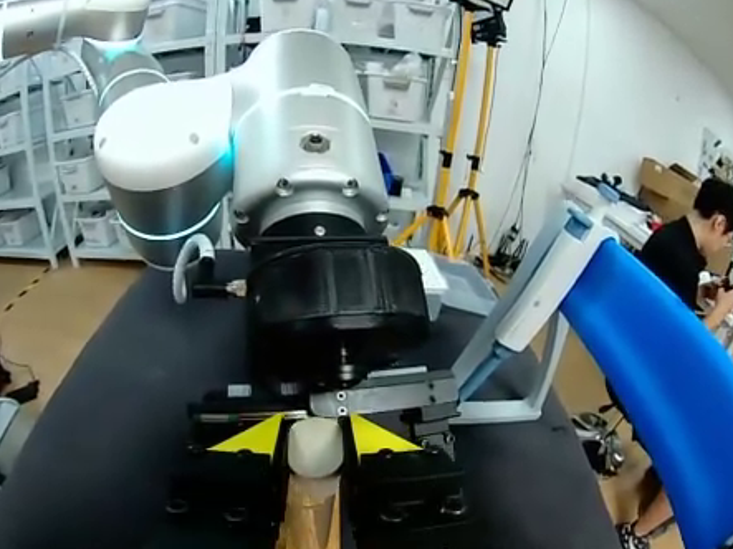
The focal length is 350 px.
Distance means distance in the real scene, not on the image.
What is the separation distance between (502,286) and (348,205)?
7.681 feet

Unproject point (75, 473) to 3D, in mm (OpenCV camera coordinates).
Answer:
(-299, 210, 224)

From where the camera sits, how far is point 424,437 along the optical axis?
0.541ft

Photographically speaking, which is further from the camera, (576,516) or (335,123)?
(576,516)

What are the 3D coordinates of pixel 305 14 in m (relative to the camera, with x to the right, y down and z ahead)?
(-0.239, -1.252, 1.309)

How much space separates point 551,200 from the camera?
246.7 centimetres

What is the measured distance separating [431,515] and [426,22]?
186.1cm

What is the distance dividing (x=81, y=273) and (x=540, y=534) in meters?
2.58

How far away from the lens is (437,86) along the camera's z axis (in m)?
1.84

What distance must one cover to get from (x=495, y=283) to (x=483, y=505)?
2.20 m

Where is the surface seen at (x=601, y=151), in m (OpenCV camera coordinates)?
(1.968, -1.018, 2.268)

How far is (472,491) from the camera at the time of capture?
301 millimetres

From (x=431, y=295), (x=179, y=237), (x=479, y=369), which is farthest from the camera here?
(x=431, y=295)

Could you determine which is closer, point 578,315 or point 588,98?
point 578,315

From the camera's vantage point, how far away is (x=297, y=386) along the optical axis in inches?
5.69

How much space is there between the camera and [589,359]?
1.71 metres

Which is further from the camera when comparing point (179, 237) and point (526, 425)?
point (526, 425)

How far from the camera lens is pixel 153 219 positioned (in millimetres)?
226

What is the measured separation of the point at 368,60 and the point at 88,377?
1980mm

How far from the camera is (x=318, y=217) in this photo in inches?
6.78

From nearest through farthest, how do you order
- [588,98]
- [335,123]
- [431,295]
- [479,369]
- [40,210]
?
1. [335,123]
2. [479,369]
3. [431,295]
4. [40,210]
5. [588,98]

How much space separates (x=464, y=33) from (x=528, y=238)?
5.769 ft

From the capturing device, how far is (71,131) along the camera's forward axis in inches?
54.68
